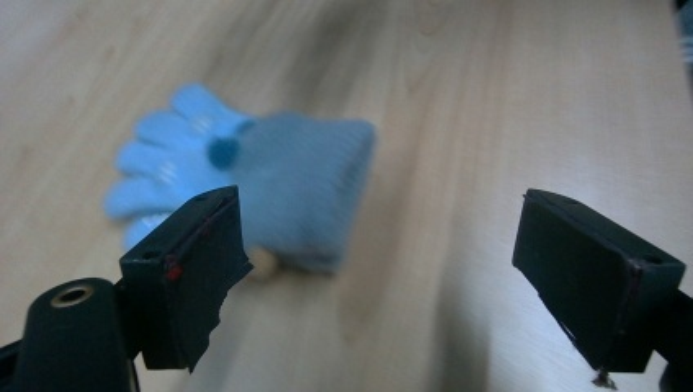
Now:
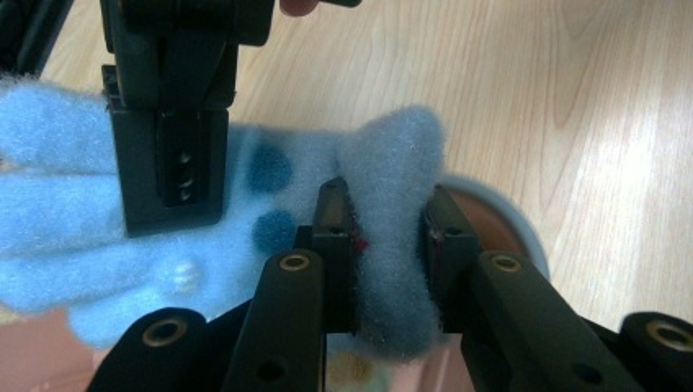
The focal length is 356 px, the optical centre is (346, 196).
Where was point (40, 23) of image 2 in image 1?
out of view
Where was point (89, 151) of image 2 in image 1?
moved
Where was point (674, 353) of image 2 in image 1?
on the gripper
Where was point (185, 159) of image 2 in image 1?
moved
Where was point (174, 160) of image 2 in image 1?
moved
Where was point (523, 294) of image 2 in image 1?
on the gripper
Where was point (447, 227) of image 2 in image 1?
on the gripper
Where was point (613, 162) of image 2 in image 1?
out of view
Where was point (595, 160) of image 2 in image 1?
out of view
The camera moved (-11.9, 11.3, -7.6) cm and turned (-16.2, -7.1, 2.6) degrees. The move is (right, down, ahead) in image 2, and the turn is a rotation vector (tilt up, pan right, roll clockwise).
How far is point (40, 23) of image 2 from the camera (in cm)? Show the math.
Match in image 1: out of view, so can't triangulate
Estimated depth: about 91.3 cm
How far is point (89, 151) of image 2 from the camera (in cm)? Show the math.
Match in image 1: it moved, so can't triangulate
Estimated depth: about 8.4 cm
